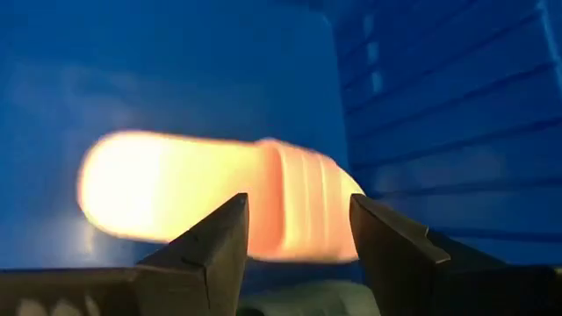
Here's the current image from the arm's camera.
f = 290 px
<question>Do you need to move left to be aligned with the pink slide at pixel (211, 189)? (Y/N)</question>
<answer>Y</answer>
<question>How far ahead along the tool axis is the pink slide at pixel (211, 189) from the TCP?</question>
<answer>10.6 cm</answer>
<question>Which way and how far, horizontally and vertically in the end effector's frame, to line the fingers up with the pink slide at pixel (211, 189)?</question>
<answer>6.4 cm to the left, 4.8 cm down</answer>
